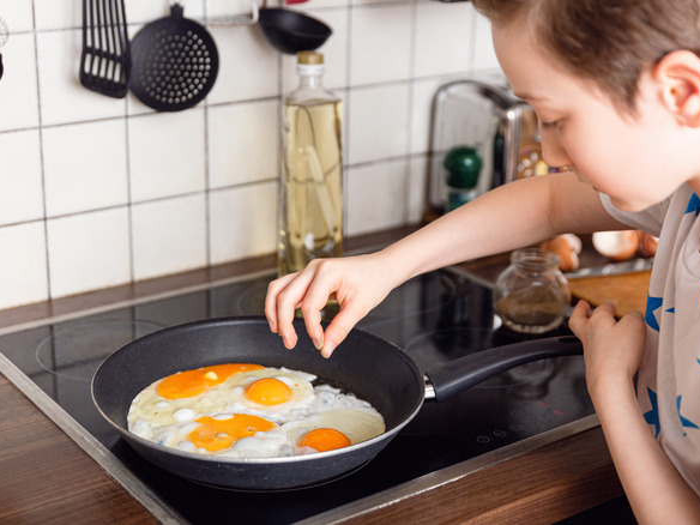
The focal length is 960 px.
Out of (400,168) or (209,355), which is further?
(400,168)

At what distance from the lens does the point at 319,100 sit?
4.66 feet

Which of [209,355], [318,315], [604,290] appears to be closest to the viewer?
[318,315]

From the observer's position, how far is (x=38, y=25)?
1255 mm

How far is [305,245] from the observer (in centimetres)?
146

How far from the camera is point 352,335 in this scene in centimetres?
119

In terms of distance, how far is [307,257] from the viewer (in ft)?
4.82

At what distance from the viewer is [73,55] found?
4.26 ft

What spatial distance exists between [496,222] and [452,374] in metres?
0.22

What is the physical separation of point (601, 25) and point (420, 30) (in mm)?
915

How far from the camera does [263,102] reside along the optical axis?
1.49 m

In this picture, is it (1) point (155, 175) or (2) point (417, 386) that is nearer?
(2) point (417, 386)

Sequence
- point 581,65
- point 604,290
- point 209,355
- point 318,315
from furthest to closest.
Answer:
1. point 604,290
2. point 209,355
3. point 318,315
4. point 581,65

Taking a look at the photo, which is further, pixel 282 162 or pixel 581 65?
pixel 282 162

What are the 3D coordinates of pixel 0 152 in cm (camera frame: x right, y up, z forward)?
(-47, 15, 128)

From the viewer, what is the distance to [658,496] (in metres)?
0.86

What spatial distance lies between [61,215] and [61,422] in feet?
1.29

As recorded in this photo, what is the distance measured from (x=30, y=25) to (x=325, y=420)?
25.4 inches

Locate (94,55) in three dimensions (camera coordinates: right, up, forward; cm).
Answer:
(-35, 28, 130)

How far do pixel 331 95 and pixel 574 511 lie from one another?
0.71 meters

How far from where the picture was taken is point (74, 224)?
4.50ft

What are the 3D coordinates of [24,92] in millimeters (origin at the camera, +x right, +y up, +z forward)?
(-431, 225, 1271)

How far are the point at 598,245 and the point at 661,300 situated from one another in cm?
58
